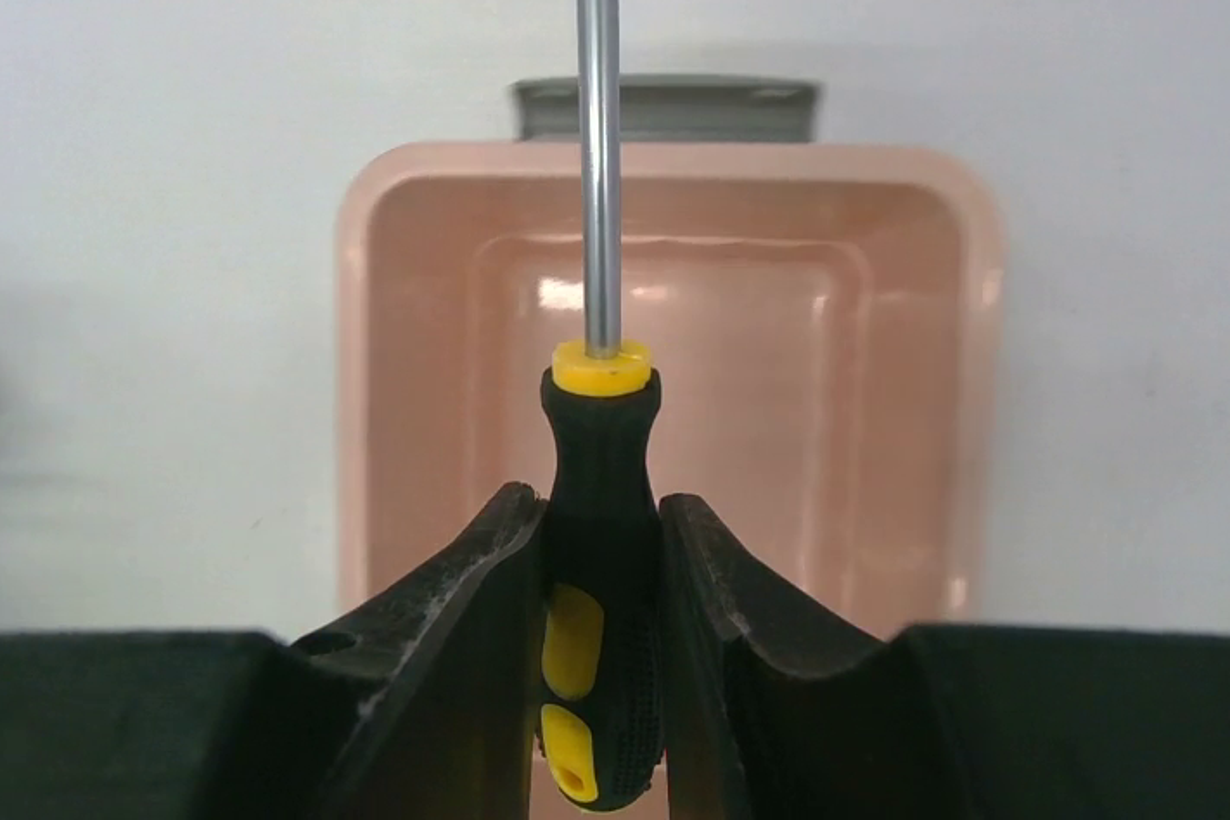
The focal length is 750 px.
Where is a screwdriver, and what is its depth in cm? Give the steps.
Location: (599, 383)
Edges: (542, 401), (659, 401)
Span in the image = 659 - 542 = 117 px
Actual span ≈ 1.9 cm
Distance = focal length · actual span / span in the image = 750 · 1.9 / 117 = 12.2 cm
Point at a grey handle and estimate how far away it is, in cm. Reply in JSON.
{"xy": [680, 109], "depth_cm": 37.1}
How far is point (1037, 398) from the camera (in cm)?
36.9
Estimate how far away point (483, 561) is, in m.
0.096
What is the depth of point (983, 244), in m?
0.229
